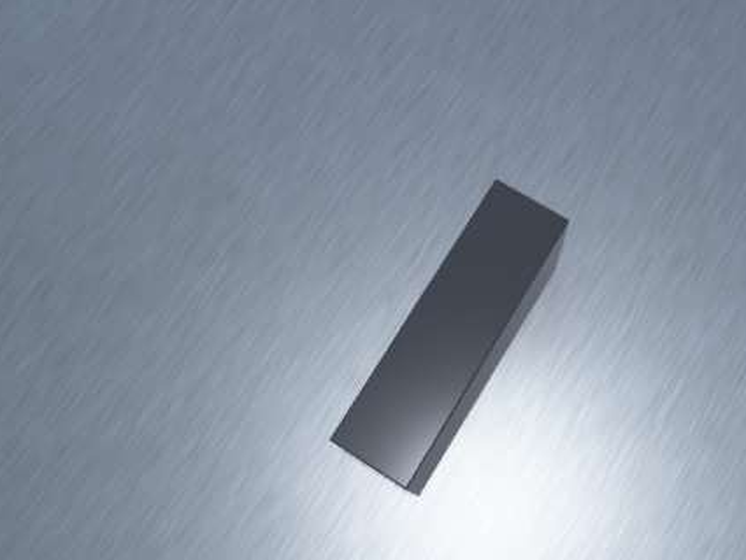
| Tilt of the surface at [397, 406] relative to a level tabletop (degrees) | 0 |
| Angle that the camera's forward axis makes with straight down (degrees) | 15 |
